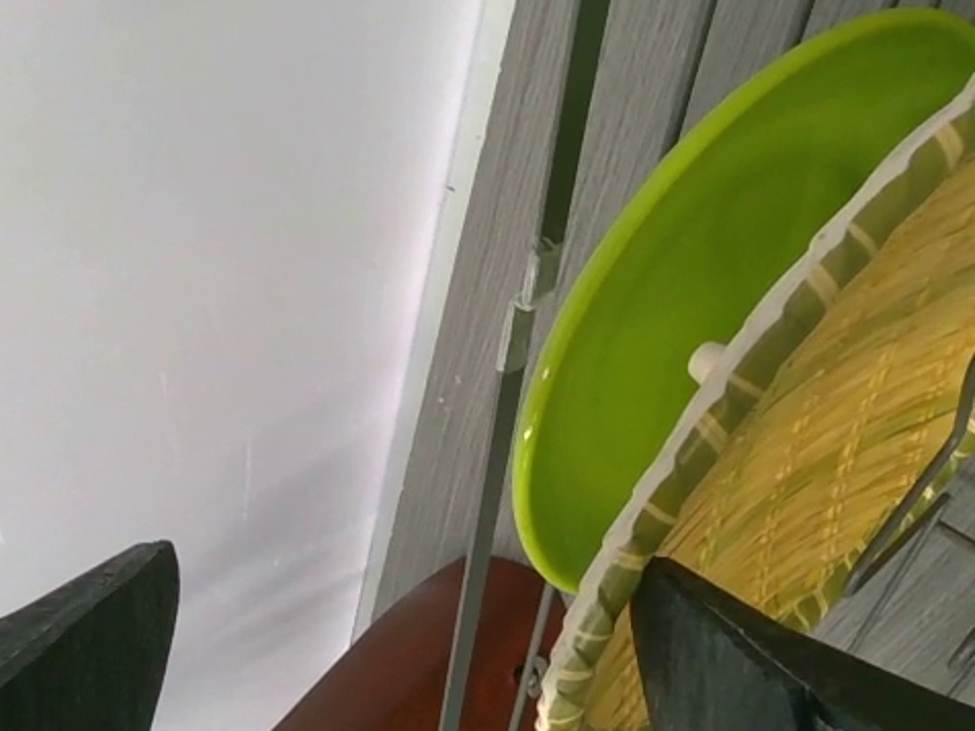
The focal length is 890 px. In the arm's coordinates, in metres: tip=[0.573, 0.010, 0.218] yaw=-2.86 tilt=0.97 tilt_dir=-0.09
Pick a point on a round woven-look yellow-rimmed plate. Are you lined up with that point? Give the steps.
Round woven-look yellow-rimmed plate: pixel (816, 420)
Going straight down, the gripper lands at: (962, 311)
Error right in the picture ≈ 0.010 m (as if seen from straight overhead; perspective puts the point's pixel left of the landing spot)
Error up in the picture ≈ -0.002 m
Picture right, in the arm's axes = (cos(yaw), sin(yaw)) = (cos(-2.86), sin(-2.86)) = (-0.961, -0.278)
Picture up, in the arm's axes = (-sin(yaw), cos(yaw)) = (0.278, -0.961)
Move = error right × picture right + error up × picture up = 0.010 × (-0.961, -0.278) + (-0.002) × (0.278, -0.961) = (-0.010, -0.001) m
Goal = tip + move = (0.573, 0.010) + (-0.010, -0.001) = (0.563, 0.009) m
Length of the move = √((-0.010)² + (-0.001)²) = 0.010 m
Lined up (within 0.02 m)? 0.010 < 0.02, so yes
